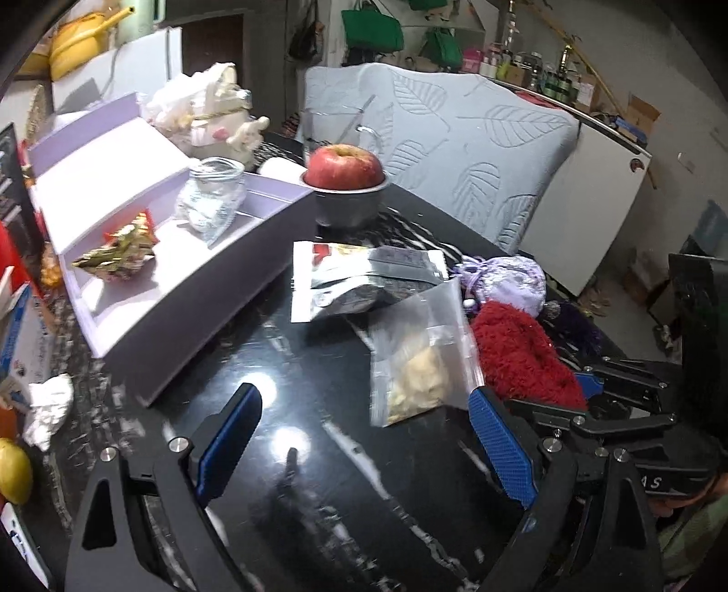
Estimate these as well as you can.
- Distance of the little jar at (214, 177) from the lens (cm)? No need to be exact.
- About 24 cm.
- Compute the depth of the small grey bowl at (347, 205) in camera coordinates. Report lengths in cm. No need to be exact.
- Estimated at 25 cm.
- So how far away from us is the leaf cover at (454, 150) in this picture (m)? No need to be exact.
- It's roughly 0.41 m from the lens.
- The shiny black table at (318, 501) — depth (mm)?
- I'd estimate 125 mm.
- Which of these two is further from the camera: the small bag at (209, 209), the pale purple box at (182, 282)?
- the small bag
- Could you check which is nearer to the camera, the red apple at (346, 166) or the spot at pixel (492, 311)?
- Looks like the spot at pixel (492, 311).
